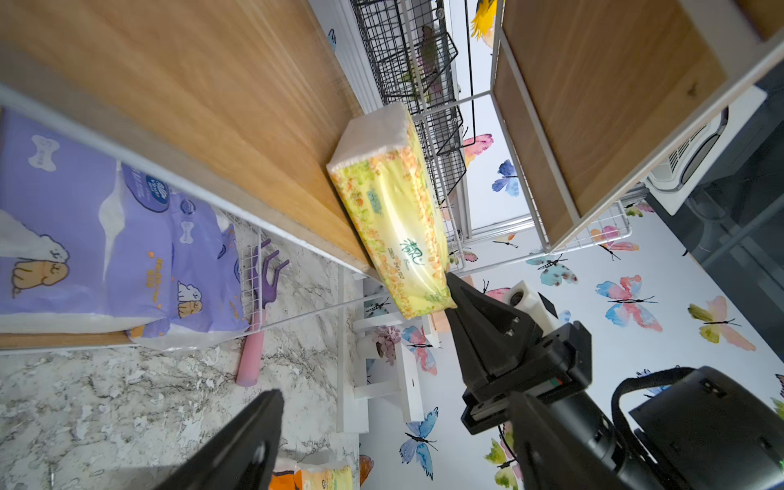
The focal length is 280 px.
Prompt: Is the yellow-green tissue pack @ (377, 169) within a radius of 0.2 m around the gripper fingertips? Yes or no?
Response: Yes.

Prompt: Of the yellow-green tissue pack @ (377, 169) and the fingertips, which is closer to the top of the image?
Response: The yellow-green tissue pack @ (377, 169).

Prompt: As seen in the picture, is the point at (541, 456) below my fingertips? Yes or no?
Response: Yes.

